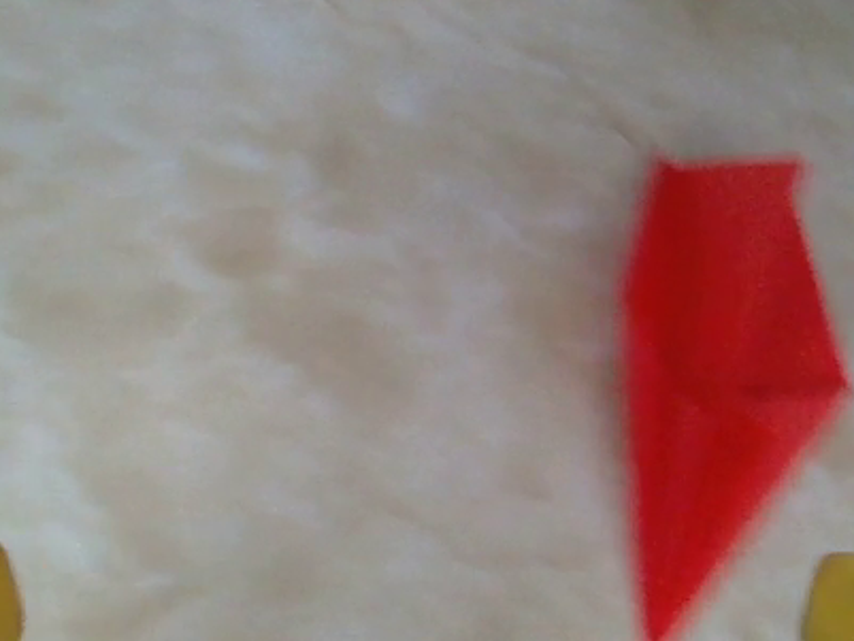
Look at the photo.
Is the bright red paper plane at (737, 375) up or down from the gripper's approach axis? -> down
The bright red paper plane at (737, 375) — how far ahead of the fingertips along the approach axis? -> around 21.5cm
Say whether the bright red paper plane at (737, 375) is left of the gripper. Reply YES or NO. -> NO
